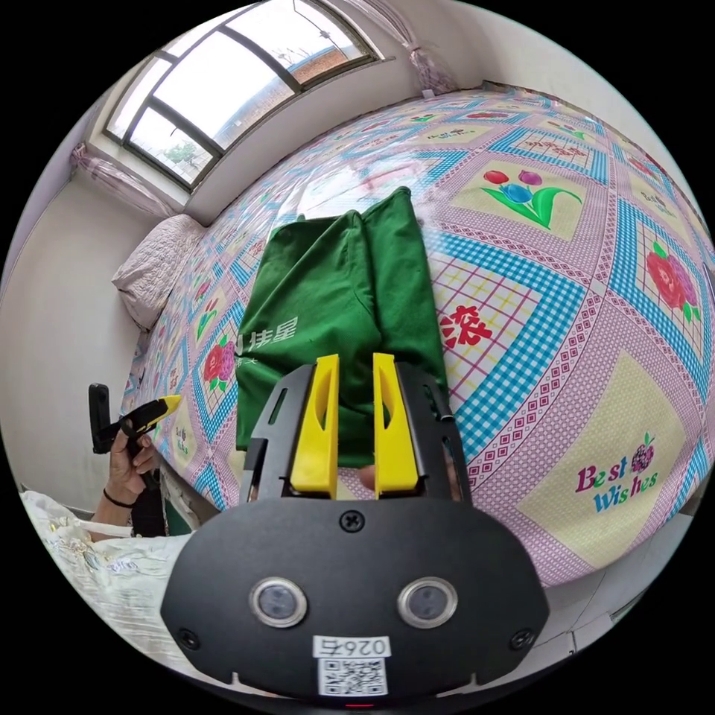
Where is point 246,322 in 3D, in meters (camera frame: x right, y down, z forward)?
(-0.220, -0.075, 0.365)

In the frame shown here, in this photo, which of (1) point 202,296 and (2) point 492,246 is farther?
(1) point 202,296

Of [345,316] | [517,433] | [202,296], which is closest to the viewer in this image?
[517,433]

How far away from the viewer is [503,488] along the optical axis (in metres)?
0.15

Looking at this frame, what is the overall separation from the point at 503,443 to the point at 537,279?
0.19 m

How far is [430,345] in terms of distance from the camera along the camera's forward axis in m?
0.20

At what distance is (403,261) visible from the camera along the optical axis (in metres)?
0.25

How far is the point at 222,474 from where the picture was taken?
34.5 centimetres

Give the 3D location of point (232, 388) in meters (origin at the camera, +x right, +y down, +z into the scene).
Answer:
(-0.268, 0.056, 0.392)

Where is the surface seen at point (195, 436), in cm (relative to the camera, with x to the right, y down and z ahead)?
(-43.8, 19.9, 43.4)

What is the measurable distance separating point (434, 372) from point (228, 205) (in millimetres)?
2658

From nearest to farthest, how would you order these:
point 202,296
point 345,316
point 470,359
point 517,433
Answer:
point 517,433 < point 470,359 < point 345,316 < point 202,296

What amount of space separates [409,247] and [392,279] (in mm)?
56

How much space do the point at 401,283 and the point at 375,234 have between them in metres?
0.12

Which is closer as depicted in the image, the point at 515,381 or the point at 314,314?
the point at 515,381

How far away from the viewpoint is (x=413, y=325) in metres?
0.22

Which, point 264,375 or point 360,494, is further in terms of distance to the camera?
point 264,375

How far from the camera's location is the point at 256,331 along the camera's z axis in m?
0.34

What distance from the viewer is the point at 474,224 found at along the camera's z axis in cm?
24.0

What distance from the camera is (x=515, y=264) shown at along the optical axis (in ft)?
0.65

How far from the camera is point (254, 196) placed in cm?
103.4

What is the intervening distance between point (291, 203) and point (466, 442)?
846mm

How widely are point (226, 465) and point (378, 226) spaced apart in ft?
1.72
